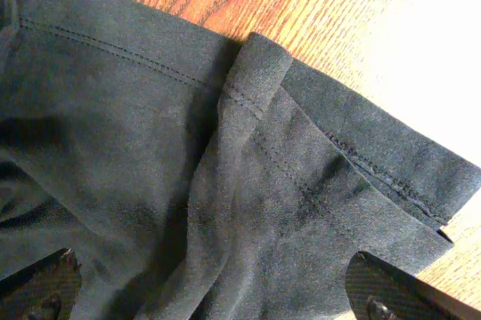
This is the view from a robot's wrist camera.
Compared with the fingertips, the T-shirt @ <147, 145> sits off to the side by 1.3 inches left.
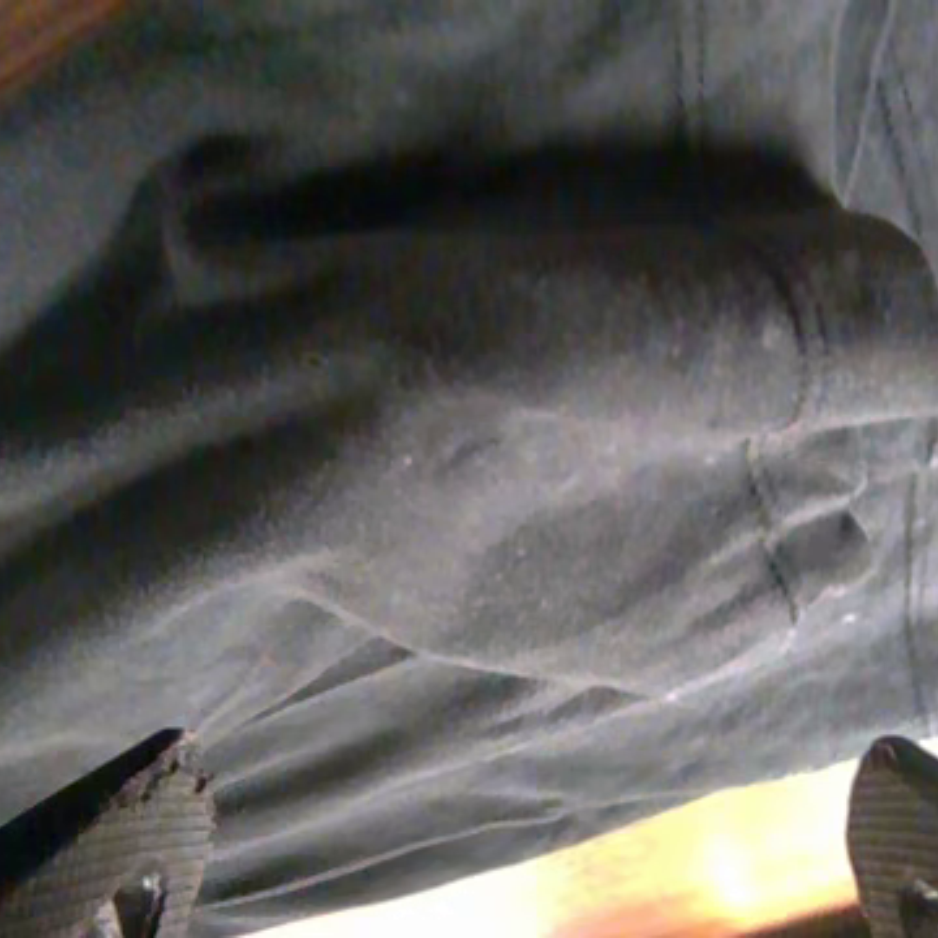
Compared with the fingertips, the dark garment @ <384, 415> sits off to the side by 0.9 inches left.
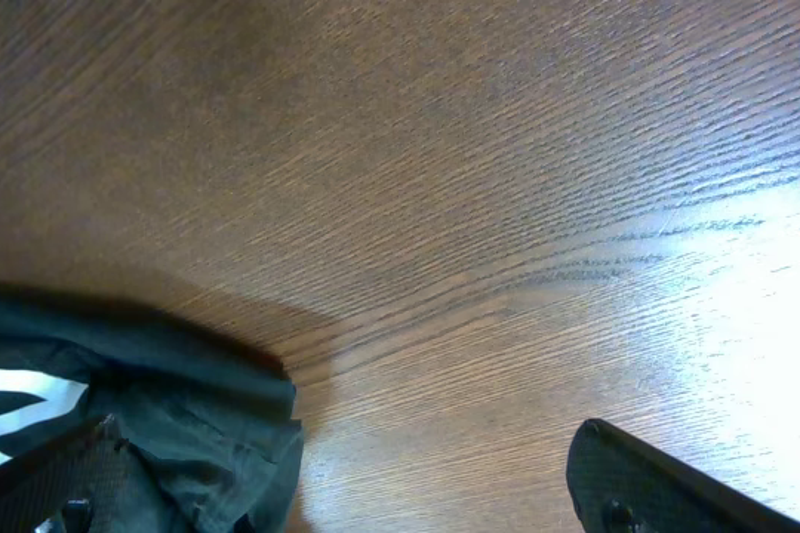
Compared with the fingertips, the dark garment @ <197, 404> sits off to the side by 3.3 inches left.
